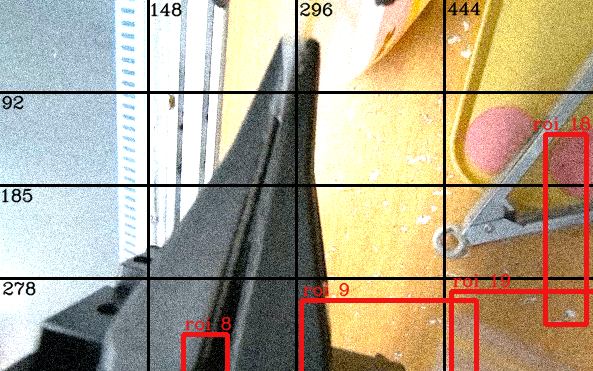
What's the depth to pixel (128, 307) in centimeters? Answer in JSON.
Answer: {"answer_cm": 7.3}
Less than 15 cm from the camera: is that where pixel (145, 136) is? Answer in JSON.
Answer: {"answer": false}
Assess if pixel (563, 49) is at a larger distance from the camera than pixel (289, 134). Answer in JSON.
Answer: {"answer": true}
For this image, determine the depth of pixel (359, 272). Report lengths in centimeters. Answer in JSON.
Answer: {"answer_cm": 29.5}
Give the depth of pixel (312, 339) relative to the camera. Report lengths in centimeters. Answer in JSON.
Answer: {"answer_cm": 7.1}
